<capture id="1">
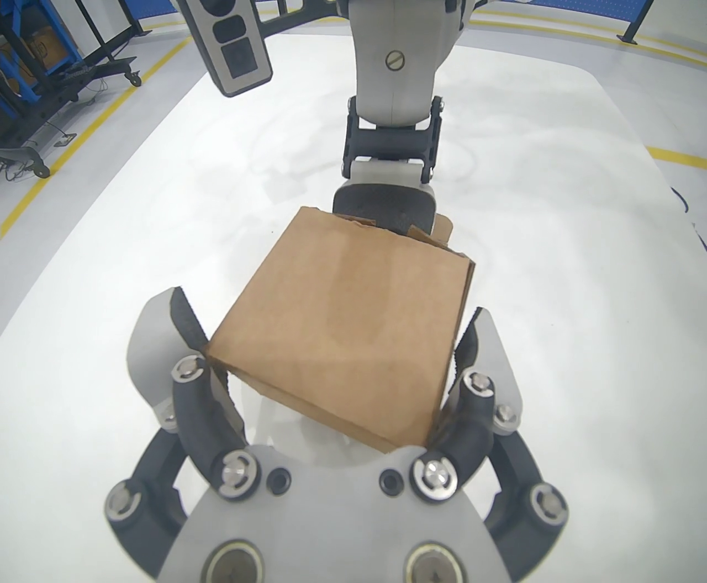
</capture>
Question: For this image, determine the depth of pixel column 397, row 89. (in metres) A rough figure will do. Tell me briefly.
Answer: Roughly 0.12 m from the viewpoint.

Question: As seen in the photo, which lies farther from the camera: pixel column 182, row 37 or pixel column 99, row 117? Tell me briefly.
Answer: I'd go with pixel column 182, row 37.

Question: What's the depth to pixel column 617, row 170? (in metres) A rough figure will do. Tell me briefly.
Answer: I'd say 0.26 m.

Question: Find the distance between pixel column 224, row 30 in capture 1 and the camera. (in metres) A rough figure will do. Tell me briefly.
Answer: Its depth is about 0.13 m.

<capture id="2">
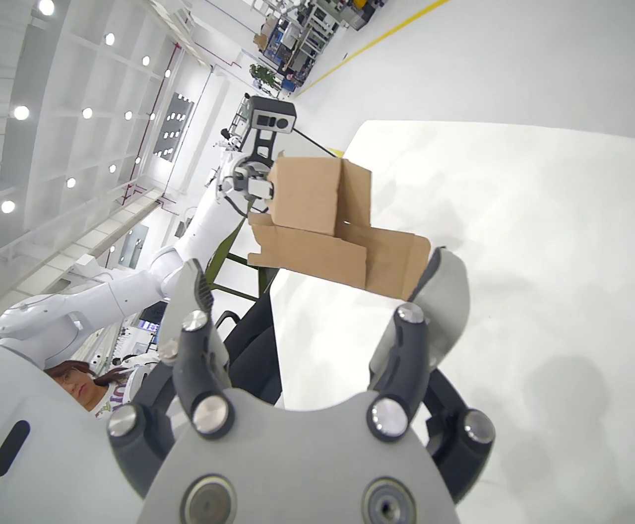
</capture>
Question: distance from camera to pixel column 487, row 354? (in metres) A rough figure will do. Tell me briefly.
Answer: The depth is 0.21 m.

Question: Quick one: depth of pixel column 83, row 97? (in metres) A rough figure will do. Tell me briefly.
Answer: It's 3.63 m away.

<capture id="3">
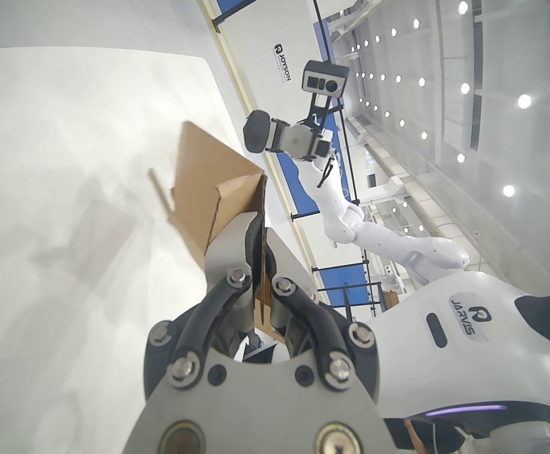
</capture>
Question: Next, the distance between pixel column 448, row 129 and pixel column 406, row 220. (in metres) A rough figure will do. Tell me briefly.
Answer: Straight line: 2.40 m.

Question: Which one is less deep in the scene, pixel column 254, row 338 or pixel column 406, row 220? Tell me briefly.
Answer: I'd say pixel column 254, row 338.

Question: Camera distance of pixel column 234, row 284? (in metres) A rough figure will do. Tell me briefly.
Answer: Close to 0.08 m.

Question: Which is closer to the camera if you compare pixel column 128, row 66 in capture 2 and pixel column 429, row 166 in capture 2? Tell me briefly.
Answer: Pixel column 429, row 166 in capture 2 is closer.

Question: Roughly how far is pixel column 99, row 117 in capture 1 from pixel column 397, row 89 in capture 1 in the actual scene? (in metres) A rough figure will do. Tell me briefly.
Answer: I'd say 2.40 m.

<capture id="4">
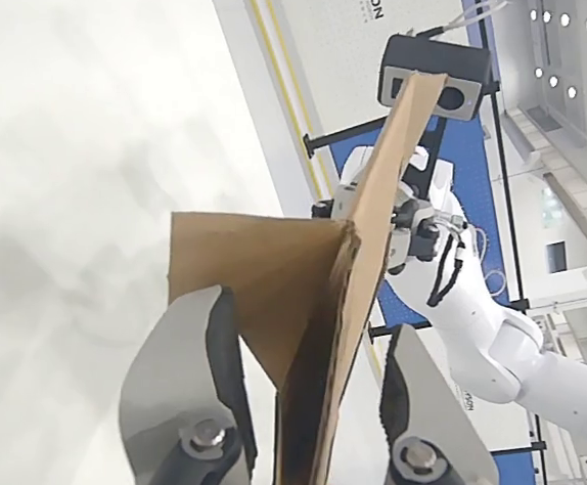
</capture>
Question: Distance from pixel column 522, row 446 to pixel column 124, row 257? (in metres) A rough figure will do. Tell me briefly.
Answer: 3.95 m or so.

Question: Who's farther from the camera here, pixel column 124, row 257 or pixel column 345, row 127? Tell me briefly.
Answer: I'd go with pixel column 345, row 127.

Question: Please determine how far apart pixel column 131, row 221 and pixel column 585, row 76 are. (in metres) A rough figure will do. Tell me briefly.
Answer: About 7.21 m.

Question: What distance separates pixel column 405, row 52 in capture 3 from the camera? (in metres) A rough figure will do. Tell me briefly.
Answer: The camera is 4.27 m from pixel column 405, row 52 in capture 3.

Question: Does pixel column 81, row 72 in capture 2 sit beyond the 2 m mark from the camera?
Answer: Yes.

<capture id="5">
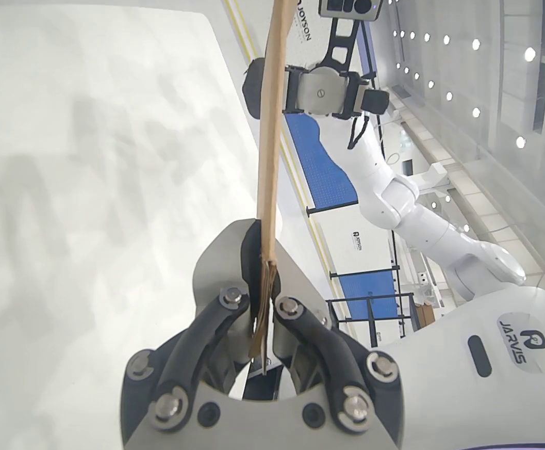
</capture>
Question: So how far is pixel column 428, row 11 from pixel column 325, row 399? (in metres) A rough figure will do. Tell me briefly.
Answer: Close to 7.24 m.

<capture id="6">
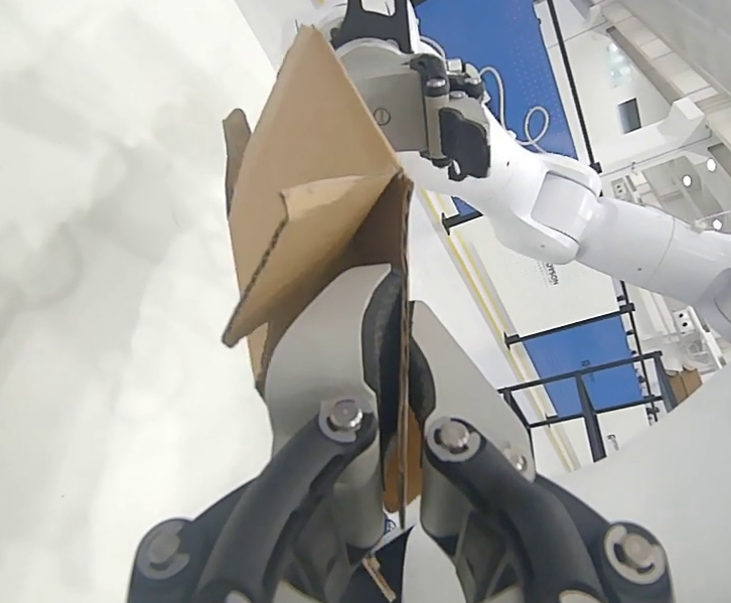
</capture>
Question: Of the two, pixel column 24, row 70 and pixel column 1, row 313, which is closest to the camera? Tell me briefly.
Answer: The nearer one is pixel column 1, row 313.

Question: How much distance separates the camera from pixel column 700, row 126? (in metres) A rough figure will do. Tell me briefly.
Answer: Its depth is about 5.11 m.

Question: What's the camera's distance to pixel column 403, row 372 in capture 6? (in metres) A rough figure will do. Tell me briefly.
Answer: I'd say 0.11 m.

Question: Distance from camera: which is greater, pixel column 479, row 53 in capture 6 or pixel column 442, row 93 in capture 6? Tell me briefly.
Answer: Pixel column 479, row 53 in capture 6 is more distant.

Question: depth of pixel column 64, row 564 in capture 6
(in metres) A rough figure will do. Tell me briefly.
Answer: 0.26 m or so.

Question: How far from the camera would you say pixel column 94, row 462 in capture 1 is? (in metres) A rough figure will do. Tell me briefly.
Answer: 0.14 m or so.

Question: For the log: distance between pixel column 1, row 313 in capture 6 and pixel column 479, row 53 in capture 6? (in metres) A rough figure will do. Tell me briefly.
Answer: Looks like 2.95 m.

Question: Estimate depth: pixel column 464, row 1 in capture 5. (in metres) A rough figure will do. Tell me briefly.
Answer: Around 4.04 m.

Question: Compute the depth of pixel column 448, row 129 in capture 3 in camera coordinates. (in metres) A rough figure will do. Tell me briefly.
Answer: 3.94 m, roughly.

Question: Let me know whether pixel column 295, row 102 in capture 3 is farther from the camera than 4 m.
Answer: No.

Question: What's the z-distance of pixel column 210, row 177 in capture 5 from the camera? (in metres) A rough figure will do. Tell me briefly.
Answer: I'd say 0.47 m.

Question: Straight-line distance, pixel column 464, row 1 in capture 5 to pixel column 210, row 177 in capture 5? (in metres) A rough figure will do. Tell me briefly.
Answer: 6.13 m or so.

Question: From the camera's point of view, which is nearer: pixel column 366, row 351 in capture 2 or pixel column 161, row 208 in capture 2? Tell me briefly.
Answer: That's pixel column 366, row 351 in capture 2.

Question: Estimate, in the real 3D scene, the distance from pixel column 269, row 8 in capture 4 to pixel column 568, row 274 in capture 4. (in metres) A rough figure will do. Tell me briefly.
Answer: Somewhere around 4.86 m.

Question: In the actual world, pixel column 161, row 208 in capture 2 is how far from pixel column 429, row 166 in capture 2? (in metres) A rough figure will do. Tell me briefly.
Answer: approx 6.37 m

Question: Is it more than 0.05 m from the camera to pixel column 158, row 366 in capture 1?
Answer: Yes.

